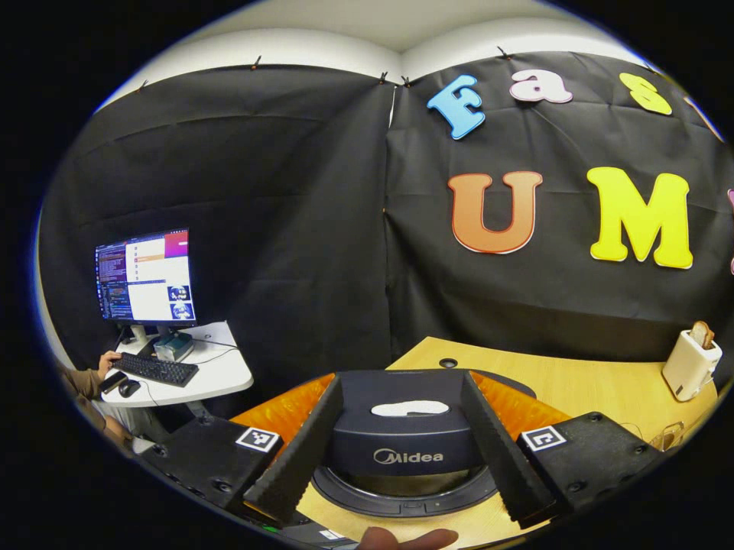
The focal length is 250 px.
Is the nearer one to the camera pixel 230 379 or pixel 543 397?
pixel 543 397

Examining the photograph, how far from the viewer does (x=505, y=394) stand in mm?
100

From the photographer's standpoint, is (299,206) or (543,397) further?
(299,206)

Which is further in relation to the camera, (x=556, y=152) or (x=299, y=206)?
(x=299, y=206)

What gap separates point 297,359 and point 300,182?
29.89 inches

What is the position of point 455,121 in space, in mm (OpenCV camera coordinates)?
(290, -637, 672)

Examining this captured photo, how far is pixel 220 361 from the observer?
22.08 inches

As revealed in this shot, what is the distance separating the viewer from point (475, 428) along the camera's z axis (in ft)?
0.30

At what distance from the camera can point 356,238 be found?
3.004 feet

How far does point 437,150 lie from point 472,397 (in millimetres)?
898

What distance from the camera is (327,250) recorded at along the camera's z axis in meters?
0.88

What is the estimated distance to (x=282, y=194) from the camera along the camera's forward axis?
2.530 ft

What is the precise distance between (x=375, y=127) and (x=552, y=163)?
0.71 m

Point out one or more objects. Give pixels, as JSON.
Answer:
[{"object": "monitor", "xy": [145, 279]}]

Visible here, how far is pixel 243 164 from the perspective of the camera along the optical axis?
670 millimetres

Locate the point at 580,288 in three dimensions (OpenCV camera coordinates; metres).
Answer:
(0.546, 0.039, 0.447)

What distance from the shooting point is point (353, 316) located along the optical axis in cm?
96.6

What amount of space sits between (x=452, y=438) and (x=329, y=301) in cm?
83.7
